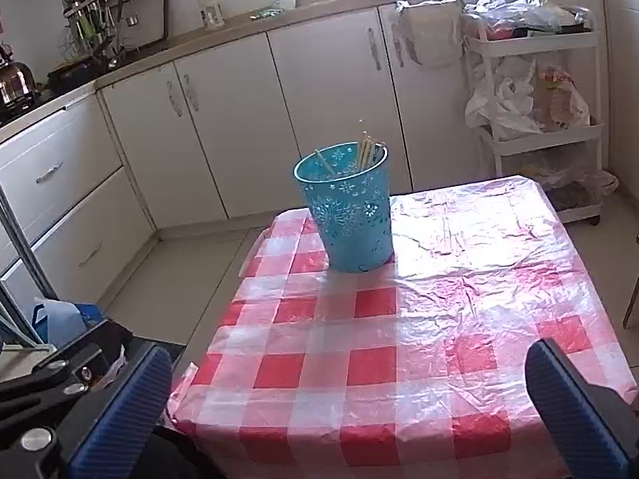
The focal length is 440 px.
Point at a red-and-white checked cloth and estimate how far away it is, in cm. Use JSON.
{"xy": [383, 382], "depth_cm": 45.2}
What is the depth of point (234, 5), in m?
1.75
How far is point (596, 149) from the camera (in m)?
1.18
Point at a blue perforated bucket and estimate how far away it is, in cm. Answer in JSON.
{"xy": [347, 206], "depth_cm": 57.8}
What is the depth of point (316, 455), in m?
0.41
